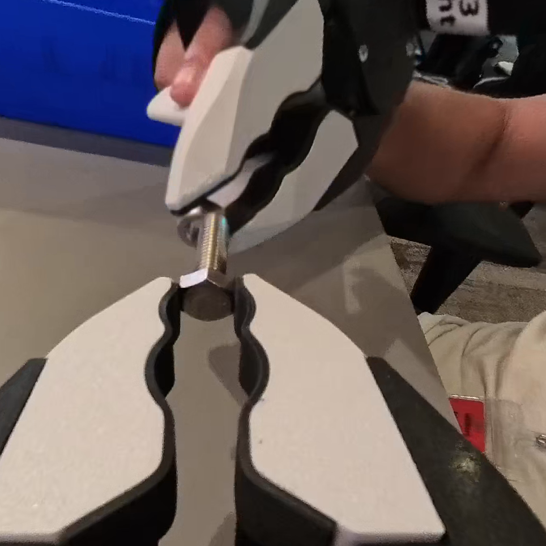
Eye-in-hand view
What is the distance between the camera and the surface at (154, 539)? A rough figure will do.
7 cm

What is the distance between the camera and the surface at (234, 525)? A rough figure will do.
21 cm

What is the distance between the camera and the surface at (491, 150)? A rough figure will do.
46 cm

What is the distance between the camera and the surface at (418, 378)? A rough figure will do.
31 cm

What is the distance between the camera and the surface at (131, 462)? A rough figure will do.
7 cm

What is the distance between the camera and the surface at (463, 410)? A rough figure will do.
40 cm

